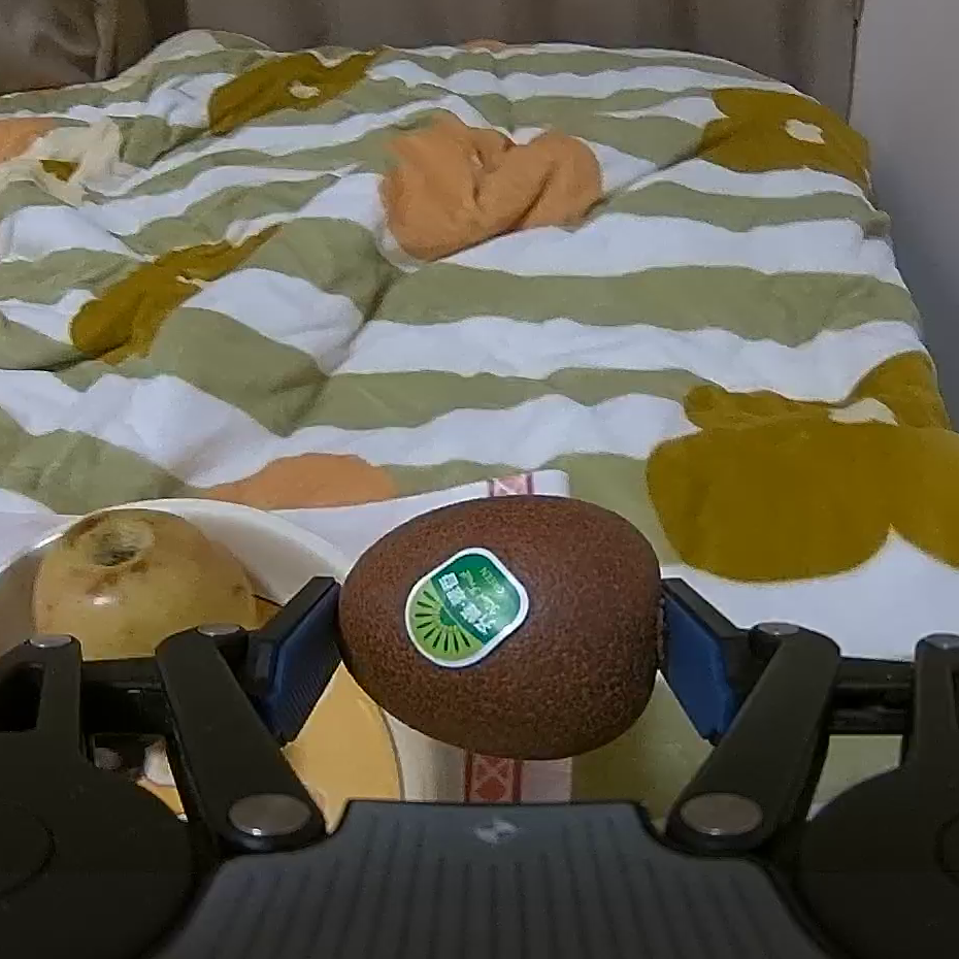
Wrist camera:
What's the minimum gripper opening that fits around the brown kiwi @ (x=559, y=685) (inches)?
Around 2.0 inches across.
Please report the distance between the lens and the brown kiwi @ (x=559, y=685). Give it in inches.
Close to 4.3 inches.
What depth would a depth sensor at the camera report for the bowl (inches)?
Estimated at 8.2 inches.
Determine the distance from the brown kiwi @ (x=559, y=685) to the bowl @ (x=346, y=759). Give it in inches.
That's roughly 5.1 inches.
